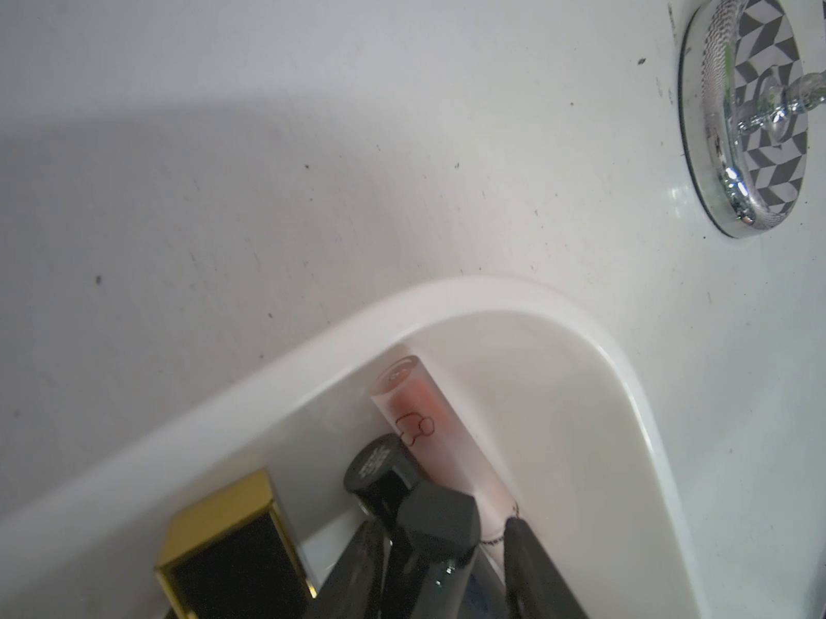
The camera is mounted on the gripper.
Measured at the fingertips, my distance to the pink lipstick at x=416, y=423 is 1 inch.
